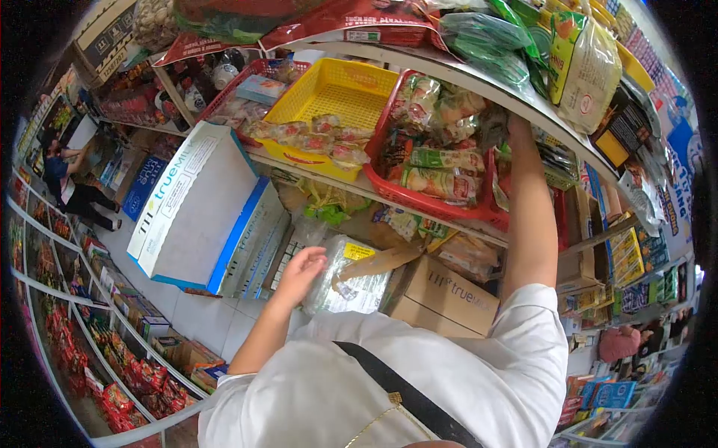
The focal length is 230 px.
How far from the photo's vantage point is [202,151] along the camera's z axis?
430 millimetres

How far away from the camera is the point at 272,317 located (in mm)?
352

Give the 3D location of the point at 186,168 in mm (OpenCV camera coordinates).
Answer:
(-407, -105, 416)

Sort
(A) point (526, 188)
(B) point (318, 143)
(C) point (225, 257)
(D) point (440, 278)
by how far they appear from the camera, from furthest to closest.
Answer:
(D) point (440, 278), (C) point (225, 257), (B) point (318, 143), (A) point (526, 188)

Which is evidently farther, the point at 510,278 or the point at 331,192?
the point at 331,192

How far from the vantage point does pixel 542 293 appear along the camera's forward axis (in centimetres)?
21.3

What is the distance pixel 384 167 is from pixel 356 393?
0.46 metres

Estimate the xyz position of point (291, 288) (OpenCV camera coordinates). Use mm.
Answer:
(-118, 129, 368)

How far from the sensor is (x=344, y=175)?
553mm

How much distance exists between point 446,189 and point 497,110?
0.636ft

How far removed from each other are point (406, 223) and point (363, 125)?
404 mm

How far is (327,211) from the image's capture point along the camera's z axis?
80.5cm

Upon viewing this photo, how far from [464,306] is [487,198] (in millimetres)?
475

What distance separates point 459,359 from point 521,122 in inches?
14.94

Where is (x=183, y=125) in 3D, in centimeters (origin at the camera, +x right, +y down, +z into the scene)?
(-64.7, -31.8, 60.6)

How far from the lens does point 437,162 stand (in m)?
0.47

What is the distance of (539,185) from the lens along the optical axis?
275mm

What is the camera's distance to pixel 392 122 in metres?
0.55

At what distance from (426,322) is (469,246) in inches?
13.68

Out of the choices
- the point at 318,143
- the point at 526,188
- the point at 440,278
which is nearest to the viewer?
the point at 526,188

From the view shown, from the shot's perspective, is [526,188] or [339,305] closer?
[526,188]

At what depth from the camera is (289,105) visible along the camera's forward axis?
0.60 metres
